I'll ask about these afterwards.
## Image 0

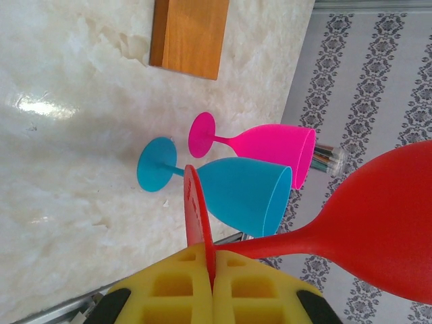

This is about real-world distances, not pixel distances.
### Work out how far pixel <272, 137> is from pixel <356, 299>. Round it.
It's about 64 cm.

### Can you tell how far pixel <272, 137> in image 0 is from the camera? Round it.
The camera is 34 cm from pixel <272, 137> in image 0.

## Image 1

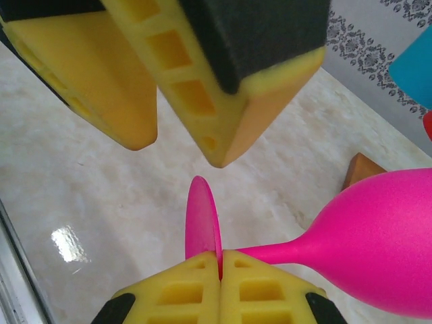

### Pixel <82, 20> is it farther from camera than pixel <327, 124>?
no

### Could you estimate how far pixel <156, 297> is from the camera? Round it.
Around 6 cm.

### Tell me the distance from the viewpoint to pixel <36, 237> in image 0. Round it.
The depth is 23 cm.

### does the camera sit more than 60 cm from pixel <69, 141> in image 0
no

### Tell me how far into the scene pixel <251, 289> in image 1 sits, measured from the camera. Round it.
Estimated at 7 cm.

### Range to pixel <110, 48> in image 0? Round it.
25 cm from the camera.

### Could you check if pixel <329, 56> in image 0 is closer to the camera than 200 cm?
yes

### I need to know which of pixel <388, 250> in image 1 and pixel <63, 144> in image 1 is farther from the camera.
Pixel <63, 144> in image 1 is further away.

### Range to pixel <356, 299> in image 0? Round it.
I'd say 72 cm.

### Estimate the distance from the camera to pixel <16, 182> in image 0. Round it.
Roughly 21 cm from the viewpoint.

